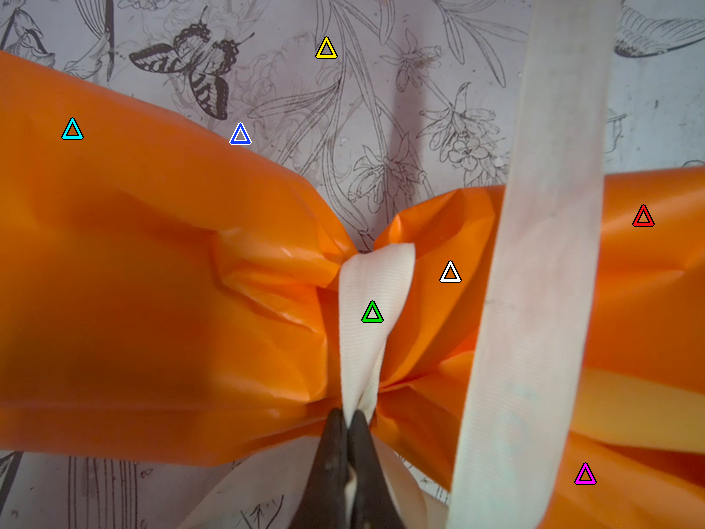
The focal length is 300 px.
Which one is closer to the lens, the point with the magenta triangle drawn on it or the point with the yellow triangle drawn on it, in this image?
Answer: The point with the magenta triangle drawn on it.
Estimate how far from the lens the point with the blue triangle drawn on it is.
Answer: Approximately 18.7 cm.
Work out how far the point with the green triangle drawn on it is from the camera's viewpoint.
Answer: Approximately 9.6 cm.
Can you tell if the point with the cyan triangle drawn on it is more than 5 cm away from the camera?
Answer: Yep.
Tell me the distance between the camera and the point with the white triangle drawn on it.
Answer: Approximately 9.4 cm.
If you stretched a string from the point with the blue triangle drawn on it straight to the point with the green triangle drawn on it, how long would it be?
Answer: Approximately 15.1 cm.
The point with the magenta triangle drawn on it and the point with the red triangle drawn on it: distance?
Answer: Approximately 6.1 cm.
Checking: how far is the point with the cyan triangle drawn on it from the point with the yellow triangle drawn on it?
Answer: Approximately 16.4 cm.
